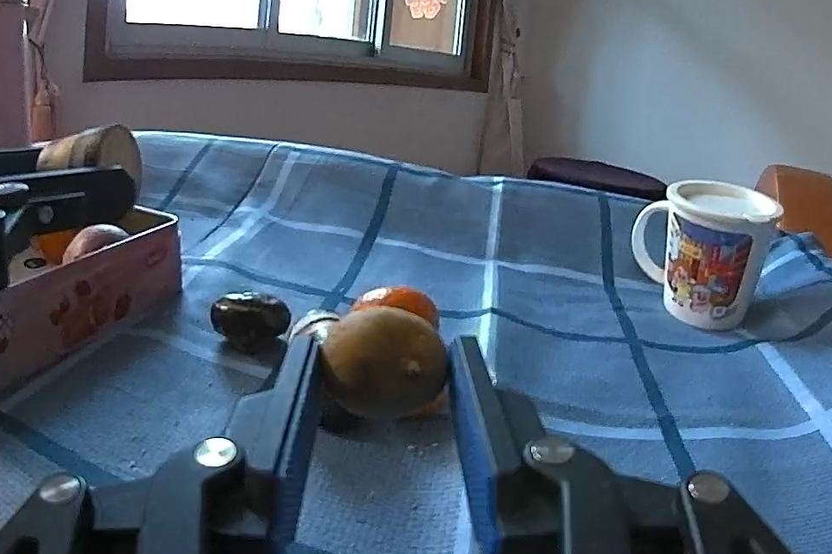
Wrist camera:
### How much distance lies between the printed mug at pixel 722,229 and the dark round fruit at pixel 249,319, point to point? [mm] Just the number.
316

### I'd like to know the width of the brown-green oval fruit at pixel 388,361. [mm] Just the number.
26

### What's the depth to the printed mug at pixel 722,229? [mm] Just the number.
313

